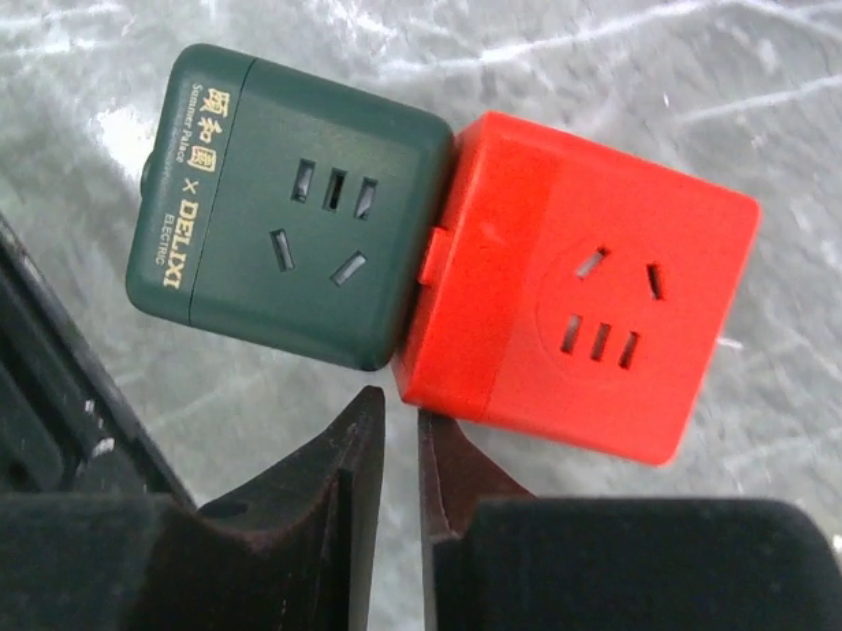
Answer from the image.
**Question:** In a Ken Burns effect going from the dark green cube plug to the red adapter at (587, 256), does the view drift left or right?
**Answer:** right

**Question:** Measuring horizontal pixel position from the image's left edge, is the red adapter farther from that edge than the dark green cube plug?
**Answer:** yes

